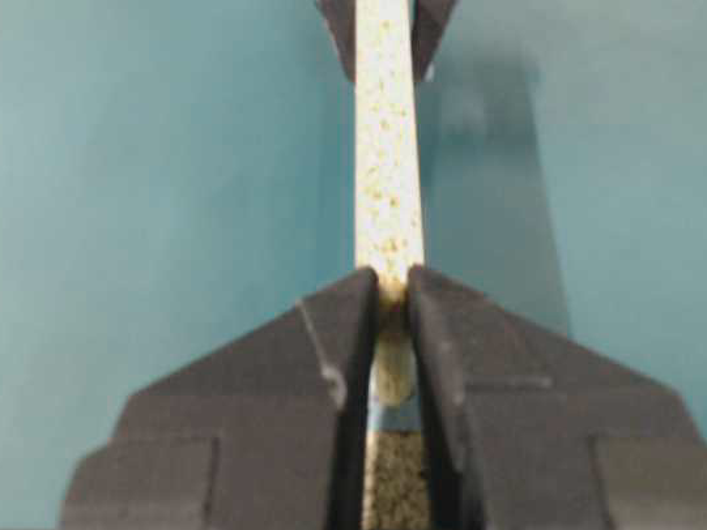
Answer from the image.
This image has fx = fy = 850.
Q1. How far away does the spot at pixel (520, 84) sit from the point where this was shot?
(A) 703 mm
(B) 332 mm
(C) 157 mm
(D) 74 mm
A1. B

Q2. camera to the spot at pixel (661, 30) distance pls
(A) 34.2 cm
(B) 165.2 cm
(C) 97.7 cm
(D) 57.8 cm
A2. A

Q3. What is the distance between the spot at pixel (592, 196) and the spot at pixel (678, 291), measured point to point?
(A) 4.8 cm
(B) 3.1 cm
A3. A

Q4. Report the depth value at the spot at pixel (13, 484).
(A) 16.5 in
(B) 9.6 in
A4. B

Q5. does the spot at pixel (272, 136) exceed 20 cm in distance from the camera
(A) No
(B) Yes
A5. B

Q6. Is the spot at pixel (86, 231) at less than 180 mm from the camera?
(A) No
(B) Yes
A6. A

